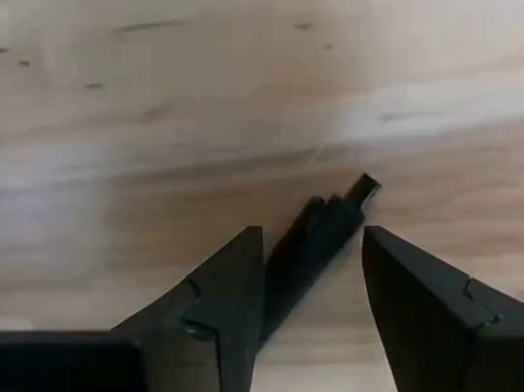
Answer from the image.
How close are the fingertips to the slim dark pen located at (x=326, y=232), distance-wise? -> about 0.4cm
